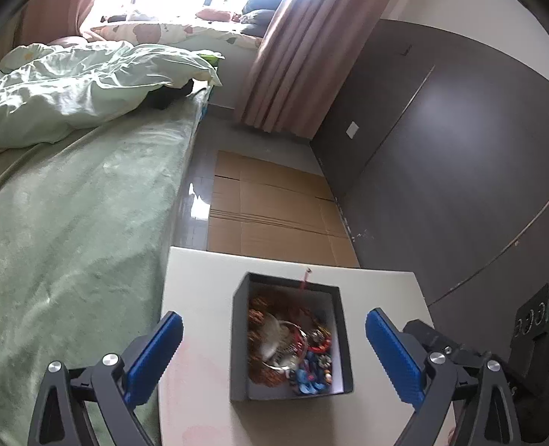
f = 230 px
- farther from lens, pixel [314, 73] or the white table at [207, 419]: pixel [314, 73]
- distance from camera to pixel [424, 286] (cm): 69.1
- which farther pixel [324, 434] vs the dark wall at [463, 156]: dark wall at [463, 156]
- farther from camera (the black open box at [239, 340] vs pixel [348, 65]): pixel [348, 65]
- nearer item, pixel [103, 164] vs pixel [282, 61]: pixel [103, 164]
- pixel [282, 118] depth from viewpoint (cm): 147.8
